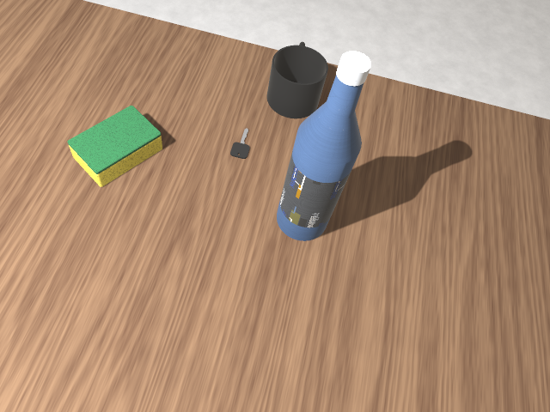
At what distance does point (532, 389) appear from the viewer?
0.628 m

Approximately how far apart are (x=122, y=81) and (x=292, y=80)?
0.295 metres

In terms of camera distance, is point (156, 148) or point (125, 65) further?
point (125, 65)

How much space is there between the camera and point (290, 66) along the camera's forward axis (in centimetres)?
83.4

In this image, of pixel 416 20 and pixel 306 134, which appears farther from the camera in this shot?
pixel 416 20

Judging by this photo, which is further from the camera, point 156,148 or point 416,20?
point 416,20

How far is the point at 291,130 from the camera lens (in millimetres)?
806

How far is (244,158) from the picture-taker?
761 mm

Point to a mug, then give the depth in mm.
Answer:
(299, 71), 844 mm

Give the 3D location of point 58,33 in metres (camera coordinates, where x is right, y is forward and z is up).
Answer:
(-0.389, 0.858, 0.311)

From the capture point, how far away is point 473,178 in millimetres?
799

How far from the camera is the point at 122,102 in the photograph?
0.792 metres

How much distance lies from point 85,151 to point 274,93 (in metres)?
0.311

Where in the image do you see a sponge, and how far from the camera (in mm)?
(115,145), 697 mm

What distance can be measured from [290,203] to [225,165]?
16.3 centimetres

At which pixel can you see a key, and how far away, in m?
(241, 148), 0.769 m

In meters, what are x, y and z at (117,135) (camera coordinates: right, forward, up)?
(-0.233, 0.707, 0.105)

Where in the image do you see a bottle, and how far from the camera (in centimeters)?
(324, 154), 53.5 centimeters

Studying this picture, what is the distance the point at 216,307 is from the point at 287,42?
4.701ft

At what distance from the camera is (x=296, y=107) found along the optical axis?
79.7 centimetres

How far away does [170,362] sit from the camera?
0.587 metres
